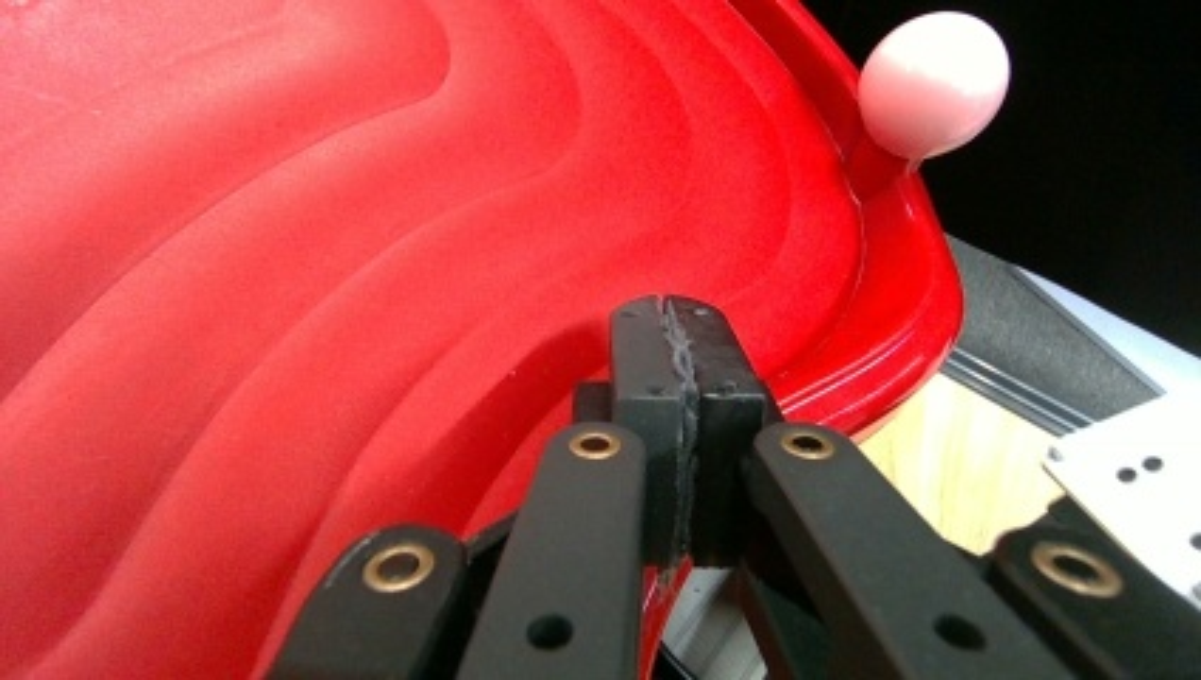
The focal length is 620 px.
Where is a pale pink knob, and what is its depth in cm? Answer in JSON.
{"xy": [936, 69], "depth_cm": 13.4}
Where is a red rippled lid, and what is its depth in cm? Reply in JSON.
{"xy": [346, 199], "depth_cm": 9.9}
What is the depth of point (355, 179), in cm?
10.0
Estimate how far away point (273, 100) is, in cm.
9.6
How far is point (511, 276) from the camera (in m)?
0.109
